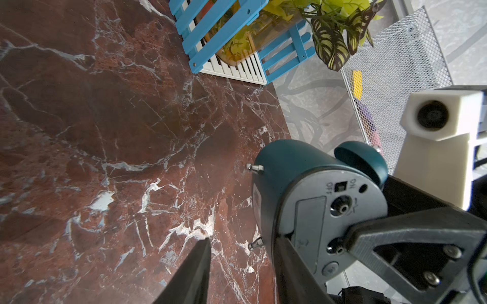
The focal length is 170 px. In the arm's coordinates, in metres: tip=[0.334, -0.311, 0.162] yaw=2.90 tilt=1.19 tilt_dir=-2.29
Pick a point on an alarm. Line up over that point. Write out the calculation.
Alarm: at (284, 163)
Going straight down, the gripper lands at: (136, 250)
Offset right in the picture ≈ 0.007 m
Offset up in the picture ≈ 0.043 m
Picture right, in the arm's axes = (cos(yaw), sin(yaw)) = (cos(2.90), sin(2.90)) = (-0.971, 0.239)
Picture up, in the arm's axes = (-sin(yaw), cos(yaw)) = (-0.239, -0.971)
Move = offset right · picture right + offset up · picture up = 0.007 · (-0.971, 0.239) + 0.043 · (-0.239, -0.971) = (-0.017, -0.040) m
New position = tip + move = (0.334, -0.311) + (-0.017, -0.040) = (0.317, -0.351) m
Distance to move = √((-0.017)² + (-0.040)²) = 0.043 m
Already lined up (within 0.02 m)? 0.043 ≥ 0.02, so no
